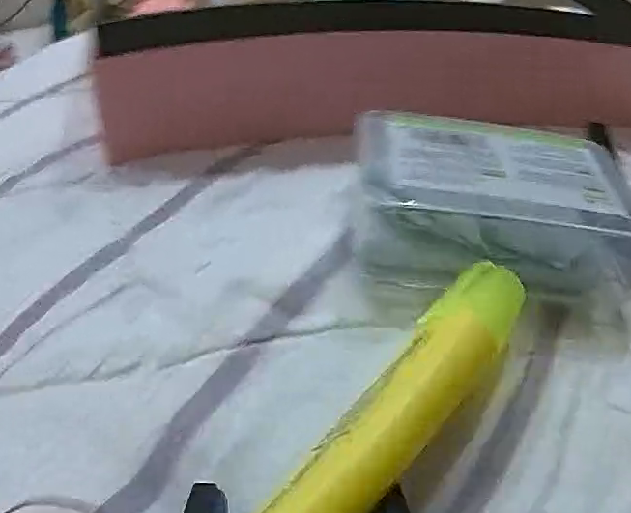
How far away from the viewer does the yellow highlighter at <382, 409> sit in cm? Number only.
Answer:
11.2
Depth reading at the striped bedspread at <14, 312> in cm? Number only.
Answer:
15.6
the depth at pixel <9, 25> in cm? Number only.
Answer:
120.7
How much more remote from the camera is pixel <151, 164> than pixel <397, 125> in cm? Number only.
Answer:
3.6
Pixel <205, 445> and pixel <71, 190>: which is further from the camera?
Answer:
pixel <71, 190>
How much distance lies between pixel <205, 445> and the yellow highlighter at <382, 409>, point to point in cm? Number only.
Answer:
4.2
